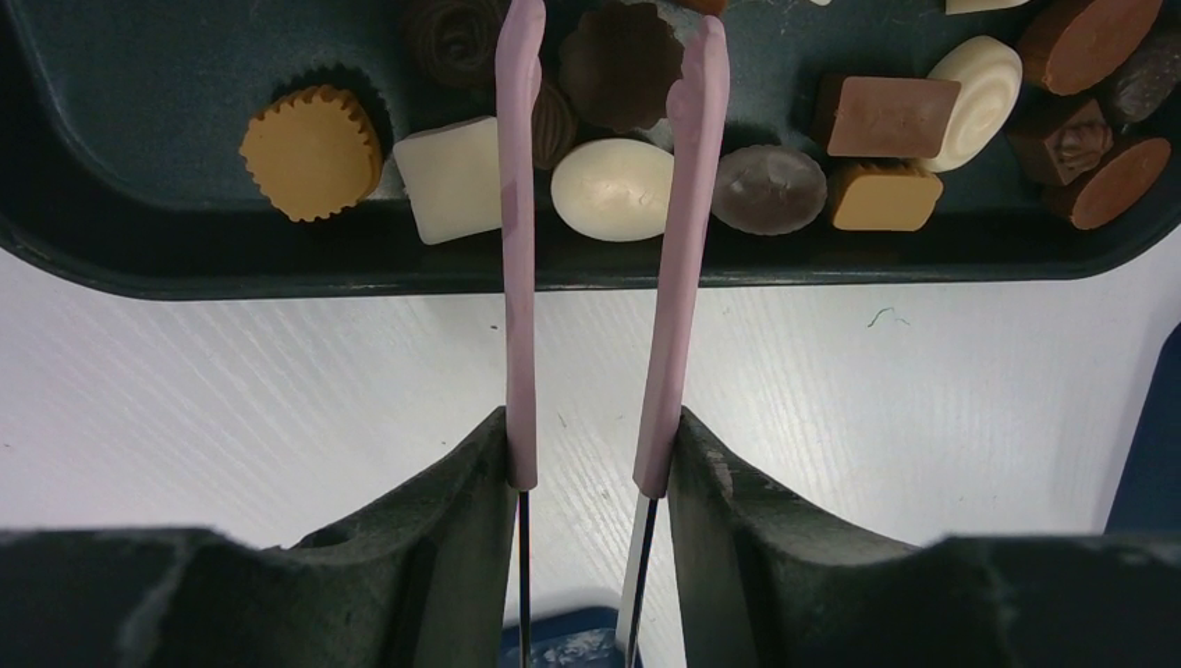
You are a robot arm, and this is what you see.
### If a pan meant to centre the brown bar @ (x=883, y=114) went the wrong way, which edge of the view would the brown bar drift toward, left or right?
right

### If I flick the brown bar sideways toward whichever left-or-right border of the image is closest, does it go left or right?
right

